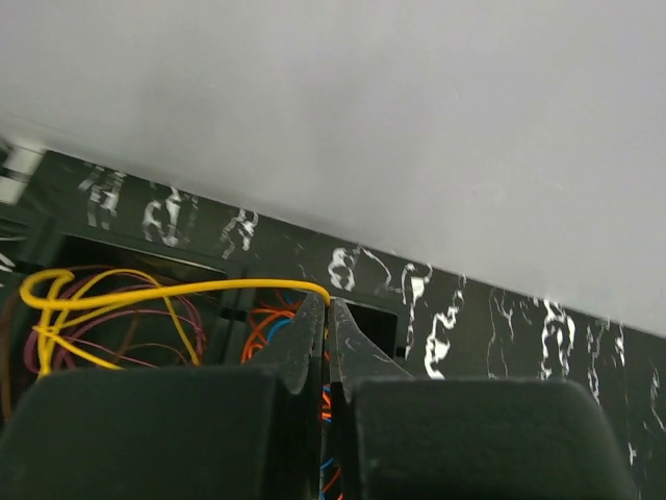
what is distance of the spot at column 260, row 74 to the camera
207 mm.

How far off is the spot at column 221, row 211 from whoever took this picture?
360 mm.

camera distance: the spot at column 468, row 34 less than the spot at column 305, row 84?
Yes.

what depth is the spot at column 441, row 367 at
369 mm.

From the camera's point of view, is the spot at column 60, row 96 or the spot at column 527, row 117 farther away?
The spot at column 60, row 96.

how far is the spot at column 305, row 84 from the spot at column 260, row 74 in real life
23 mm.

